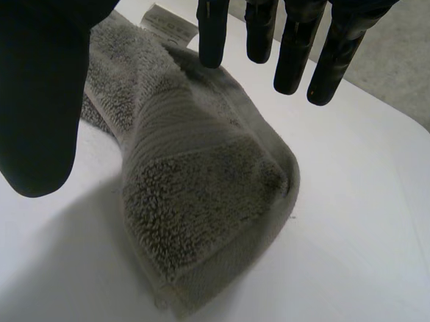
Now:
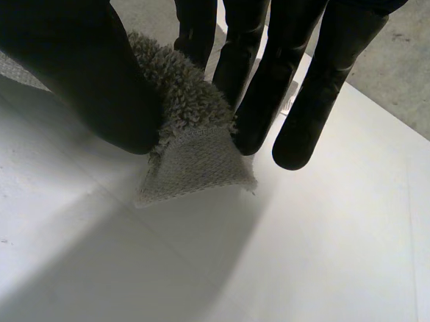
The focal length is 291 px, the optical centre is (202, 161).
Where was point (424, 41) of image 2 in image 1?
[382, 23]
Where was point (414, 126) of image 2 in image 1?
[384, 99]
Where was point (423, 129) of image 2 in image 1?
[391, 100]
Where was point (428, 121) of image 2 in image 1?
[395, 92]
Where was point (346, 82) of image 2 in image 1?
hidden
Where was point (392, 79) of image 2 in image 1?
[359, 58]
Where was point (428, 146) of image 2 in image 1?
[398, 114]
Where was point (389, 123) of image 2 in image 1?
[362, 98]
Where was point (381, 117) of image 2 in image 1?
[355, 93]
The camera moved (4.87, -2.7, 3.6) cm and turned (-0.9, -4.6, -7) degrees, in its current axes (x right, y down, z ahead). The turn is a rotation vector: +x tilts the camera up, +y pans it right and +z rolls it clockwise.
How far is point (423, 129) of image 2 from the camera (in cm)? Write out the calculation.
In image 1: (391, 100)
Lens distortion: small
Corrected for the turn = (391, 100) rotated by (0.9, 4.6, 7) degrees = (434, 118)
Disparity in x = 434 - 423 = 11 px
Pixels from centre = 434 - 202 = 232 px
Depth = (focal length · move right - pixels from centre · move ahead) / disparity = (291 · 4.87 - 232 · 3.6) / 11 = (1417.17 - 835.2) / 11 = 581.97 / 11 = 52.9 cm
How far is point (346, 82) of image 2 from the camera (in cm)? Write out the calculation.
In image 1: hidden, so can't triangulate
Depth by eye ≈ 56.3 cm
